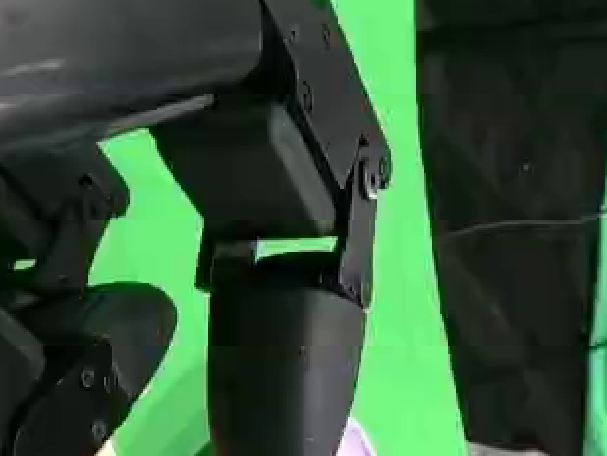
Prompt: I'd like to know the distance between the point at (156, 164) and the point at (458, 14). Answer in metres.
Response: Around 0.71 m.

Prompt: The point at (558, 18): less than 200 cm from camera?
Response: Yes.

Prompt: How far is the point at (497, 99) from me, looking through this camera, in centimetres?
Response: Around 91 cm.

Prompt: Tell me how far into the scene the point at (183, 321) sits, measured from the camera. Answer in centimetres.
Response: Around 28 cm.

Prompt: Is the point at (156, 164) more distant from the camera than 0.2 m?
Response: Yes.

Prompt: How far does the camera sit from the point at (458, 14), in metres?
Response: Around 0.91 m.

